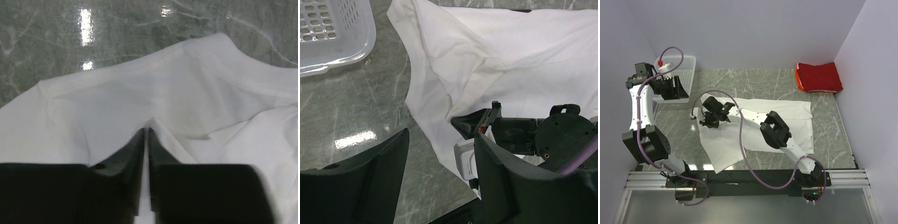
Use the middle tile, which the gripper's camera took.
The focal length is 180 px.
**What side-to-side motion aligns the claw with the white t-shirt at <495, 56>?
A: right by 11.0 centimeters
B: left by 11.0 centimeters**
A

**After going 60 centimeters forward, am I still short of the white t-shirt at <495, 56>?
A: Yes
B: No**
B

